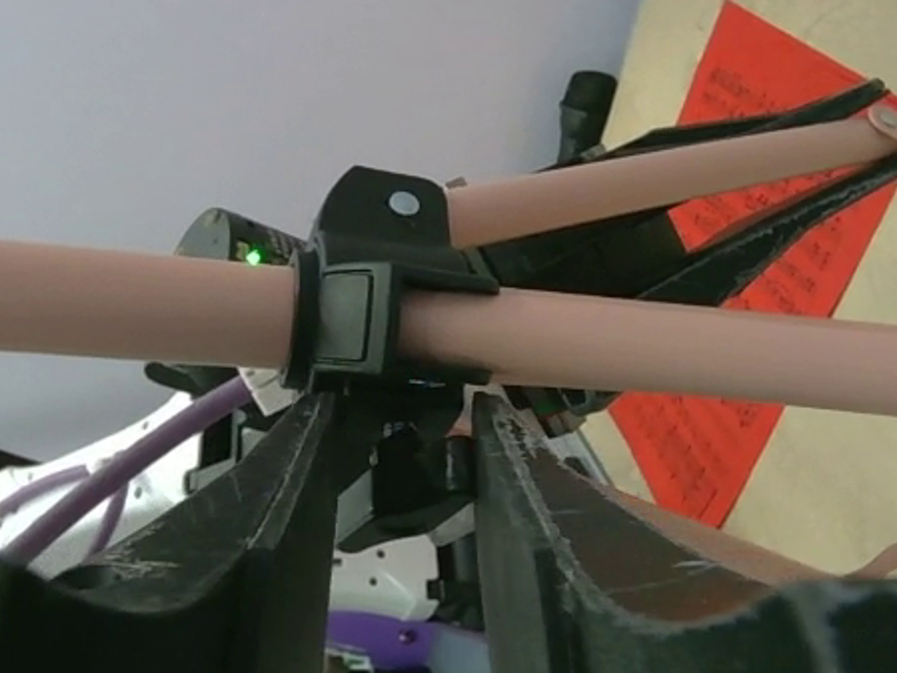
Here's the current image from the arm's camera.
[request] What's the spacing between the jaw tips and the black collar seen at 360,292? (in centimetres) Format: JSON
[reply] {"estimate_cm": 3.0}
